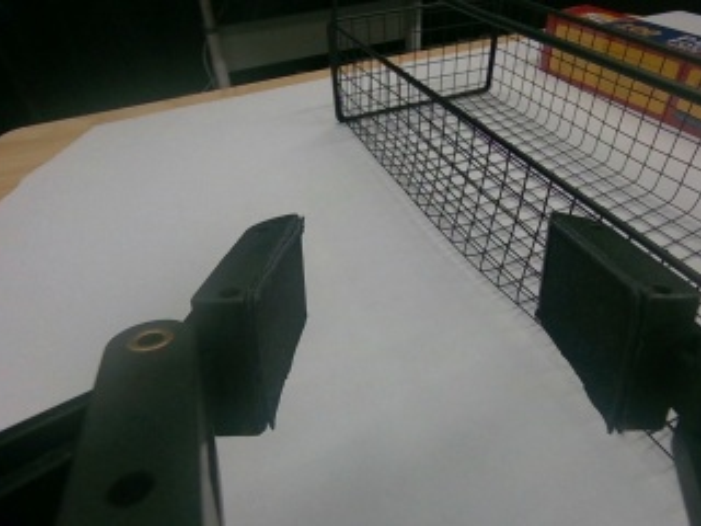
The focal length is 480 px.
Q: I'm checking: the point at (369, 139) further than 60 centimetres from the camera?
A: no
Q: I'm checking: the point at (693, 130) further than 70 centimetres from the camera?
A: no
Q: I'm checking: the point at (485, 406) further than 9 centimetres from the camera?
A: yes
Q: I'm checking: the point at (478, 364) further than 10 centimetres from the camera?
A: yes
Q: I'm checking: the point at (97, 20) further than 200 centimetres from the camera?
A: no
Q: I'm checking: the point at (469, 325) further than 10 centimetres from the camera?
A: yes
